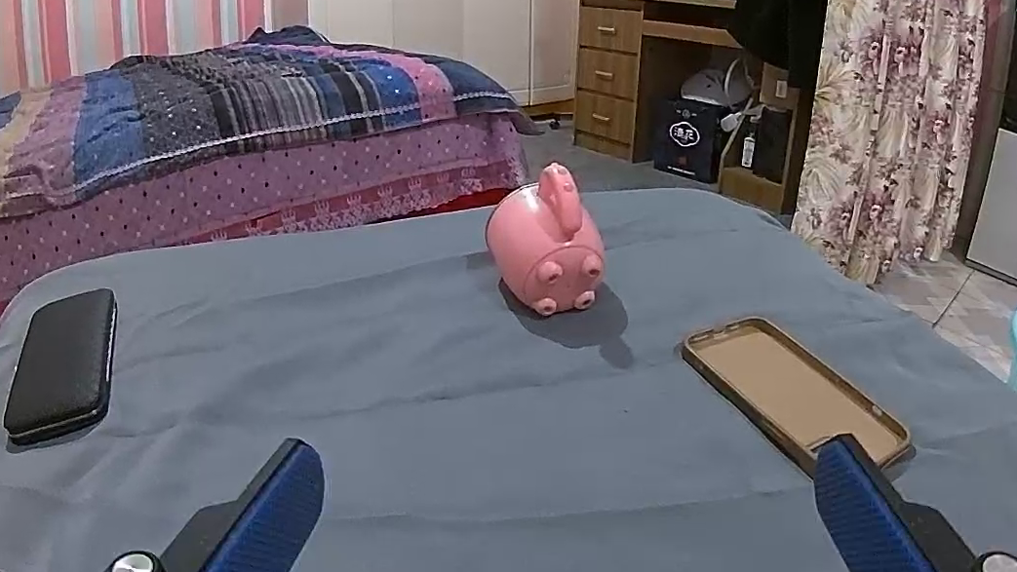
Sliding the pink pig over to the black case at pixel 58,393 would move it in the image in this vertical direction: down.
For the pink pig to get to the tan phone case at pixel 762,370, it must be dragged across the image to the right.
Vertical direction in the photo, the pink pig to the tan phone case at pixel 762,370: down.
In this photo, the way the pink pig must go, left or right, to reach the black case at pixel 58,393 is left.
